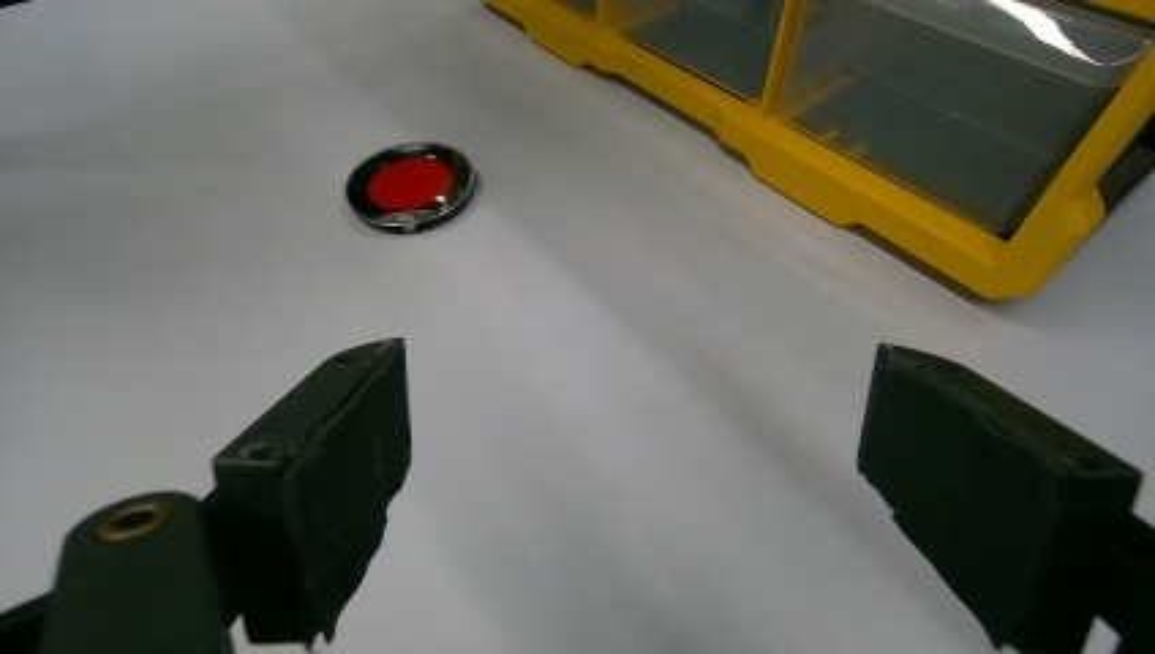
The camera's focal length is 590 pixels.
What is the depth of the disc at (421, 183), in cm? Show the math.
Actual size ≈ 5.8 cm
Edge pixels: (360, 214), (467, 160)
Size in pixels = √((467 − 360)² + (214 − 160)²) = 120 px
Depth = focal length × actual size ÷ size in pixels = 590 × 5.8 ÷ 120 = 28.5 cm
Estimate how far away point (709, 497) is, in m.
0.193
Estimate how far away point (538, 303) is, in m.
0.248
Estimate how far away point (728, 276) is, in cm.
25.4
